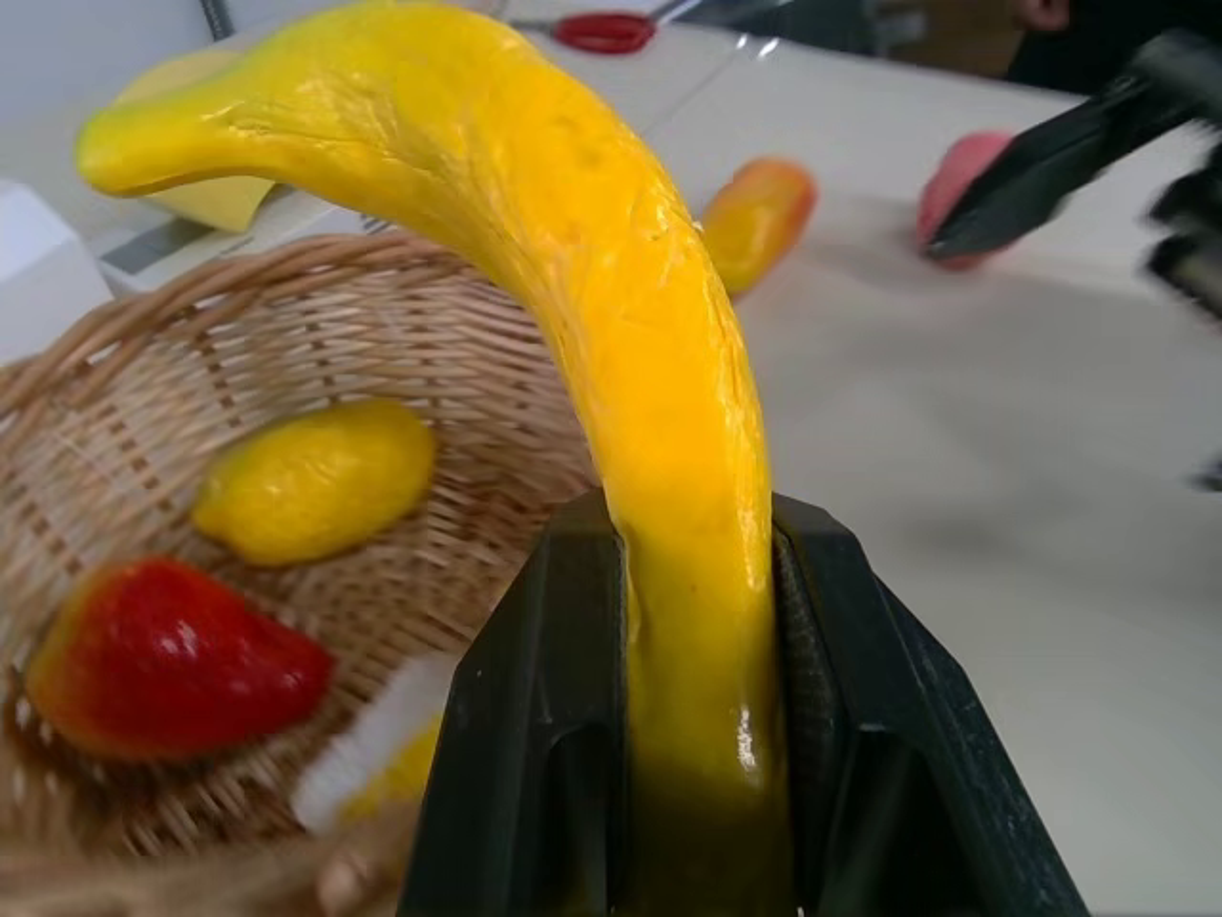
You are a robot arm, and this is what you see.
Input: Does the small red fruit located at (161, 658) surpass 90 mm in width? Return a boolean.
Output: False
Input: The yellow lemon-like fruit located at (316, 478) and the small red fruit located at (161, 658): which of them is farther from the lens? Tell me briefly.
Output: It's the yellow lemon-like fruit.
